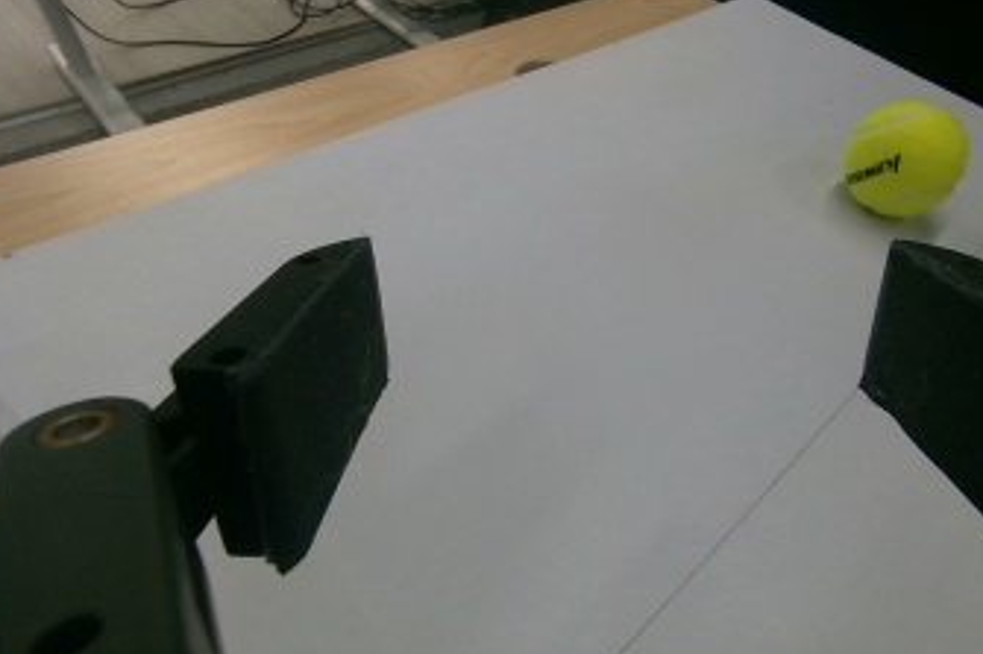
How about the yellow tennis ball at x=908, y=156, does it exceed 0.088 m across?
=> Nope
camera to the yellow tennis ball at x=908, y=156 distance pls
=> 349 mm
